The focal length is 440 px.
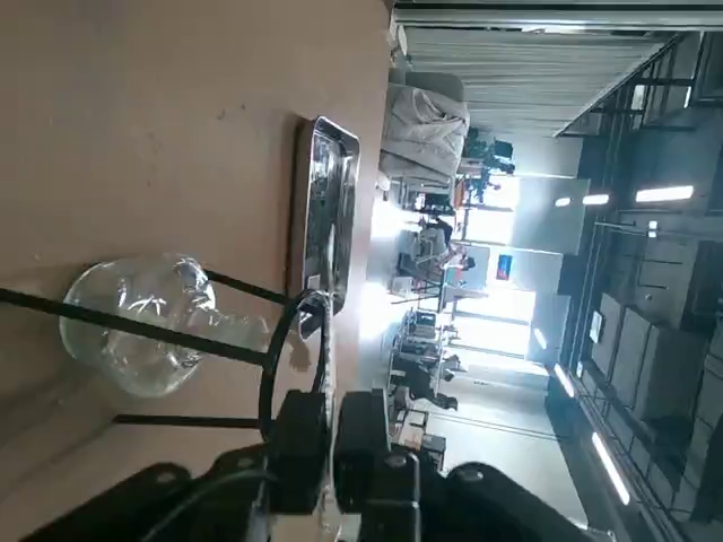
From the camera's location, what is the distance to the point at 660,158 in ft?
16.066

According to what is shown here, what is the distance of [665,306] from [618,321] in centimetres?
79.0

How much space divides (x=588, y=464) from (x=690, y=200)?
10.735 ft

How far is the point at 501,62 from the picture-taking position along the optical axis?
4424 mm

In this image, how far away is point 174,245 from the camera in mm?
302

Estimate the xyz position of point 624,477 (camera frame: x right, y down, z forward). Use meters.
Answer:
(2.726, 2.123, 4.554)

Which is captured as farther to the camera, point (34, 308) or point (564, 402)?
point (564, 402)

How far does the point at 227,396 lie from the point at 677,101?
577.7cm

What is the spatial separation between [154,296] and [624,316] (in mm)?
5982

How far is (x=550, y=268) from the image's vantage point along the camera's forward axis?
5.713m

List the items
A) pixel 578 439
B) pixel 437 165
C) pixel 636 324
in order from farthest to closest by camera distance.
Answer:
pixel 578 439
pixel 636 324
pixel 437 165

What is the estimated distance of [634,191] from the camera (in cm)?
537.2

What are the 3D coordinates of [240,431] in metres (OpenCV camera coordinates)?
(-0.126, 0.158, 0.440)

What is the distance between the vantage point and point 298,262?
1.625 feet

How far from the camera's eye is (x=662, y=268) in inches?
185.30

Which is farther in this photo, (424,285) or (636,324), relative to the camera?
(424,285)

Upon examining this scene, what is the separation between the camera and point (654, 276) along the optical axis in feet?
15.902
